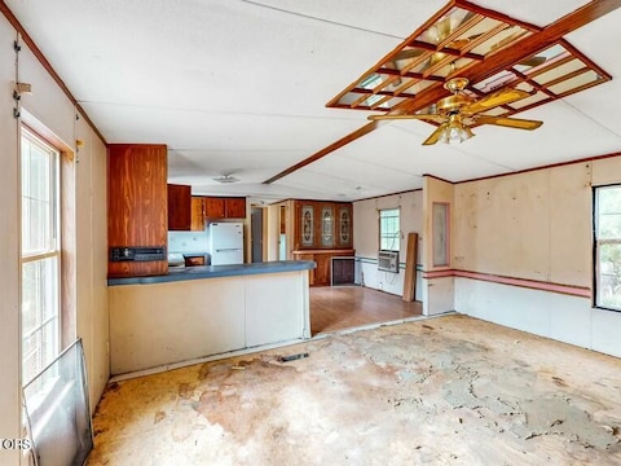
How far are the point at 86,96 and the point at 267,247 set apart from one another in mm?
7646

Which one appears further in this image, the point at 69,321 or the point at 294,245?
the point at 294,245

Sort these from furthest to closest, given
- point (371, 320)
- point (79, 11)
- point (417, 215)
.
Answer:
point (417, 215), point (371, 320), point (79, 11)

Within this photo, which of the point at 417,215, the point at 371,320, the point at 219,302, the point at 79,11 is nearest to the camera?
the point at 79,11

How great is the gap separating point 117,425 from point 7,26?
2.47 meters

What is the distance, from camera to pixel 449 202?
5.51 meters

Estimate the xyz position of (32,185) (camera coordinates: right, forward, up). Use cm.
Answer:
(-156, 207, 27)

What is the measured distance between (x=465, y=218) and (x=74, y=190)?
201 inches

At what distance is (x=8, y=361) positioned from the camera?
1.43 metres

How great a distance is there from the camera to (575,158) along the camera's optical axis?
3683 millimetres

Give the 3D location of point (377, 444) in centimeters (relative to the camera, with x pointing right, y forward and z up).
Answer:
(45, 218, -140)

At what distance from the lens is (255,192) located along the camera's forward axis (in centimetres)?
750

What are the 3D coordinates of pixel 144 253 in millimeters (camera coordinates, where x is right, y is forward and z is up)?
(-1639, 3544, -201)

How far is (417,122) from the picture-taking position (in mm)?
3146

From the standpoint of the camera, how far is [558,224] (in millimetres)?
3965

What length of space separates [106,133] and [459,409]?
380 cm

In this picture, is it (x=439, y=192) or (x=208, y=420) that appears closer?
(x=208, y=420)

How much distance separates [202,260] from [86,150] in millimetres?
5057

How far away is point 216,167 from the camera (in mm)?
4912

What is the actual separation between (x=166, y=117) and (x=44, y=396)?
2016 mm

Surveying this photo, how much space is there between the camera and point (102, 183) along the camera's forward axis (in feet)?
10.6

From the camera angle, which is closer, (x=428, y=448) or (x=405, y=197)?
(x=428, y=448)

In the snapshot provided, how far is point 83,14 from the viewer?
1.52m
